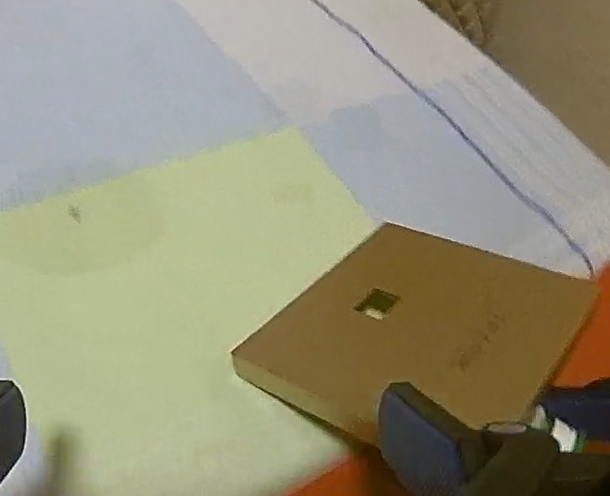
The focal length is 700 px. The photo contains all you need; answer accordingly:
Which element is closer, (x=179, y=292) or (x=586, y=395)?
(x=586, y=395)

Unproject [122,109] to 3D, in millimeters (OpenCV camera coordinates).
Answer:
(-76, -58, 283)

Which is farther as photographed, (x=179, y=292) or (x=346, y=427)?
(x=179, y=292)

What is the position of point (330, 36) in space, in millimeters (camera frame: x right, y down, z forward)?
(15, -108, 351)

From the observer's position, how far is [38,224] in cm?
23.6

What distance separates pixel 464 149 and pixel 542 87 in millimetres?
638

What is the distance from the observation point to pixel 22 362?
201 millimetres

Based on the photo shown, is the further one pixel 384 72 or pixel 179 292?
pixel 384 72

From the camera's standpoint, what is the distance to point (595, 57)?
2.637 feet

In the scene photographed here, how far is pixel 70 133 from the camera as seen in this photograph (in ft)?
0.88

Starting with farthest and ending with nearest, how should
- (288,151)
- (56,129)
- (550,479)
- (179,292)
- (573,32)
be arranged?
(573,32), (288,151), (56,129), (179,292), (550,479)

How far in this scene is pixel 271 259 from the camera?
0.25 m

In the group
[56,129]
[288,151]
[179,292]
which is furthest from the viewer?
[288,151]

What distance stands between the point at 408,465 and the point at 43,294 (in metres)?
0.14

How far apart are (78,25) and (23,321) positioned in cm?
16.8

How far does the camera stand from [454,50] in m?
0.37

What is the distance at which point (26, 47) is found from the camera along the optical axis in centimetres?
29.6

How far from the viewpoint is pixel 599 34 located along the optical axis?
78.5 cm

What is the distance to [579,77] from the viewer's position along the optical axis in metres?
0.83

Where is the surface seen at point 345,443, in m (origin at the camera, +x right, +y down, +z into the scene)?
(0.013, 0.060, 0.212)

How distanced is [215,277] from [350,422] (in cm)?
7.3

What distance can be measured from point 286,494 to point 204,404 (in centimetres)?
3.8

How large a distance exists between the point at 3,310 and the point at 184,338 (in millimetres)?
60
